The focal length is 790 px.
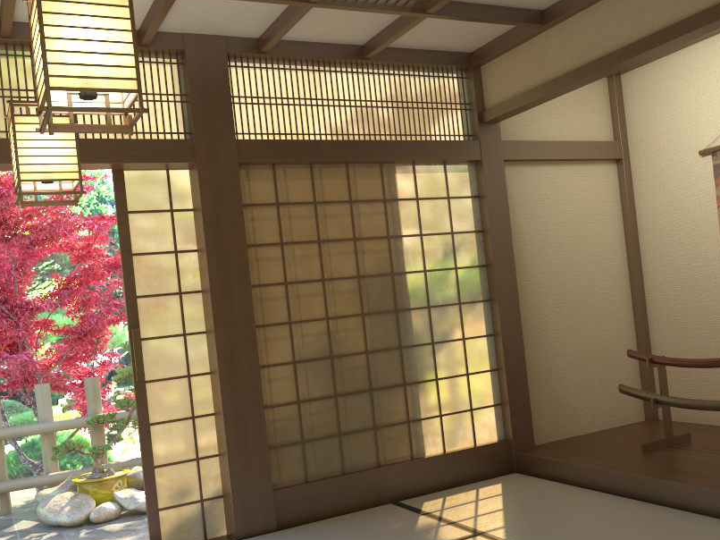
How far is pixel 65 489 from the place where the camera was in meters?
6.40

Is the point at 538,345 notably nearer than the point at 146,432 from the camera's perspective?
No

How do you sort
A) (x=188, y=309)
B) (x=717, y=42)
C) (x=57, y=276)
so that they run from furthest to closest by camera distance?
(x=57, y=276), (x=717, y=42), (x=188, y=309)

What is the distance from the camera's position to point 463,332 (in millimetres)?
5534

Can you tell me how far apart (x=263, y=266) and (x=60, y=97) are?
2865 mm

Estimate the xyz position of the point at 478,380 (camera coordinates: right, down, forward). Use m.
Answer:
(0.84, 0.78, 5.56)

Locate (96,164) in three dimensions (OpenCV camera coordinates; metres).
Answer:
(-1.47, -0.59, 4.50)

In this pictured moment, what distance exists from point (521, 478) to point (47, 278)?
7296 mm

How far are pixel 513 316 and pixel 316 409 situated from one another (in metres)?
1.60

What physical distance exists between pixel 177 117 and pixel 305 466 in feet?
7.42

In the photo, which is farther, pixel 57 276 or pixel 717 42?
pixel 57 276

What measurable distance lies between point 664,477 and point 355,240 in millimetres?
2376

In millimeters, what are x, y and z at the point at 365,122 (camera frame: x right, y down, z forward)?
(41, -990, 5347)

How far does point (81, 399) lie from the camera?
842 centimetres

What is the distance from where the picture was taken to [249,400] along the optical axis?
4.73 meters

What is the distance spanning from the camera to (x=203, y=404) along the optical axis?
4.82 meters

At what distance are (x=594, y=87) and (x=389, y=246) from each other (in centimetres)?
230

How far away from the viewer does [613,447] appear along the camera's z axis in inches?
210

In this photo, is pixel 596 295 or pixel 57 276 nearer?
pixel 596 295

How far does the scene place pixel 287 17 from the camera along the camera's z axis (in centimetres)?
453

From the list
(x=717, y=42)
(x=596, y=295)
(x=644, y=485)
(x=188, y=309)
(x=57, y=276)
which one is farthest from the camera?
(x=57, y=276)

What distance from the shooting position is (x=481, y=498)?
16.1ft

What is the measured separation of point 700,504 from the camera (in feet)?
13.5
